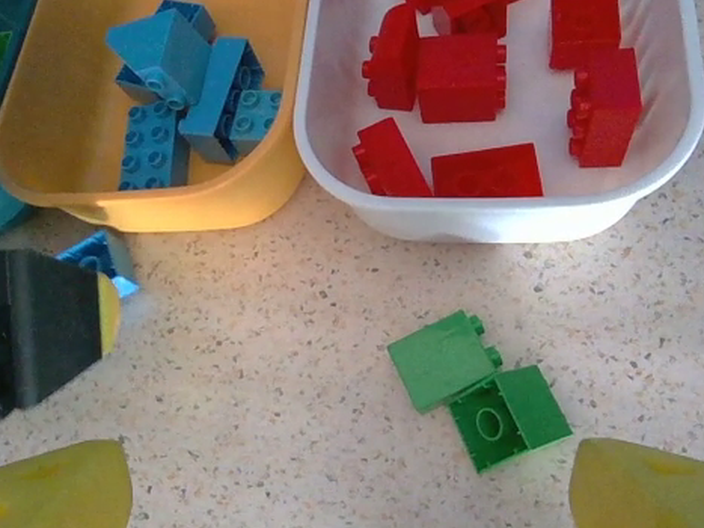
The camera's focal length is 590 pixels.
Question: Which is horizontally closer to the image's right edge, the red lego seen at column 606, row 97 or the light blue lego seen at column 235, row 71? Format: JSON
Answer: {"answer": "the red lego"}

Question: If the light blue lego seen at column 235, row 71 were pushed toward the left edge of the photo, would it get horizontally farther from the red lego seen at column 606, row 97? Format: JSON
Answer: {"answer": "yes"}

